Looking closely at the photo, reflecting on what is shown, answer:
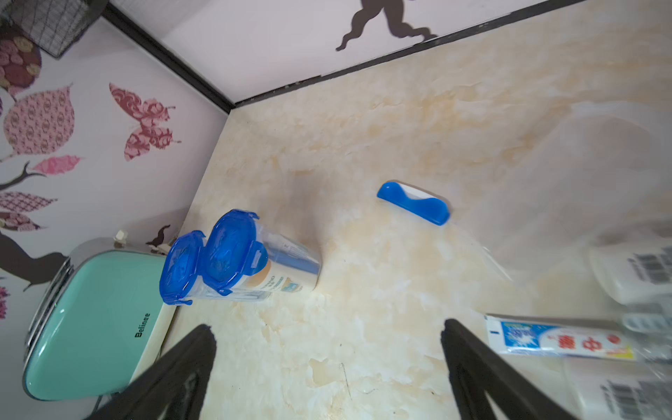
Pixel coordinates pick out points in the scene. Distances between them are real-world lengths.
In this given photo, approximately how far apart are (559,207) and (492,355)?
0.793ft

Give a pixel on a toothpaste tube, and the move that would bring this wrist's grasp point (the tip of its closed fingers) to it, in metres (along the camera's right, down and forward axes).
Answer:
(557, 340), offset (0.195, 0.059, 0.105)

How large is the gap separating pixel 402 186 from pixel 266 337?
302 mm

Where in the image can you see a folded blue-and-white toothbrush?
[414, 203]

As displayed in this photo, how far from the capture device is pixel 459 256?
26.9 cm

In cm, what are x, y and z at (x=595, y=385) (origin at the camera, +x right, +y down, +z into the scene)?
(19.9, 12.7, 17.5)

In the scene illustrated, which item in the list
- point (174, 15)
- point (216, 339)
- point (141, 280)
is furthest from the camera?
point (174, 15)

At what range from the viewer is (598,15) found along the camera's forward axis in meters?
0.280

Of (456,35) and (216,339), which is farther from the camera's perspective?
(216,339)

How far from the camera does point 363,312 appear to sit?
12.01 inches

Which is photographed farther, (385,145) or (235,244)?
(385,145)

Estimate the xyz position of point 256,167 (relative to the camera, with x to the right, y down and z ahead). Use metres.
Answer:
(-0.168, -0.076, 0.557)

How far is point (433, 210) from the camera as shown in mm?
296

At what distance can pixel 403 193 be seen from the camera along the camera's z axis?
0.327 m

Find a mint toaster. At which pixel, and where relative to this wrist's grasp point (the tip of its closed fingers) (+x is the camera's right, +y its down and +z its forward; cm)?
(90, 319), offset (-42.7, 14.8, 32.9)

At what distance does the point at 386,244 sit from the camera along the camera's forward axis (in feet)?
1.050

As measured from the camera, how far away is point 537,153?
0.864 feet

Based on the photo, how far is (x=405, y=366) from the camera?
0.259 meters

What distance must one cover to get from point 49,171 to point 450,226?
780 mm

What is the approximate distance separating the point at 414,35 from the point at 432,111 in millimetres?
164
